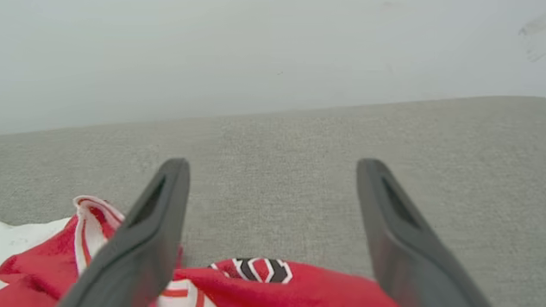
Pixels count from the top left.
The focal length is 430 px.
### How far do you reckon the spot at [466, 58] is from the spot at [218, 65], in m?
About 0.380m.

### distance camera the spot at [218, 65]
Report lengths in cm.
About 65.8cm.

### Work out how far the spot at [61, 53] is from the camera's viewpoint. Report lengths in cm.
About 65.4cm.

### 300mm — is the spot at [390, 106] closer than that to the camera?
No.

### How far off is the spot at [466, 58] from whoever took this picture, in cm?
About 64.0cm.

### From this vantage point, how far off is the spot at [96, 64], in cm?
About 66.2cm.

